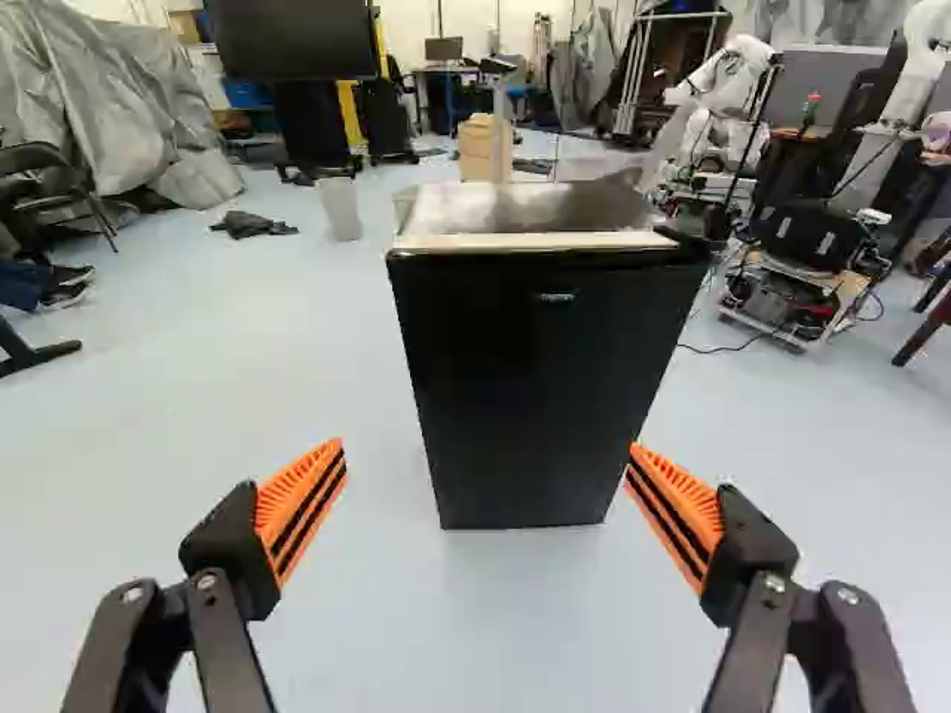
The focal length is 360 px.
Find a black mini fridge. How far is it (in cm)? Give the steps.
Location: (543, 372)
Endpoints: (407, 361), (677, 341)
Apparent span = √((677 − 407)² + (361 − 341)²) = 271 px
Actual span ≈ 45.6 cm
Distance = focal length × actual span ÷ apparent span = 360 × 45.6 ÷ 271 = 60.6 cm
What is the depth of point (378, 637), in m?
0.788
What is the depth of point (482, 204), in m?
0.677
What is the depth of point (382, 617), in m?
0.818
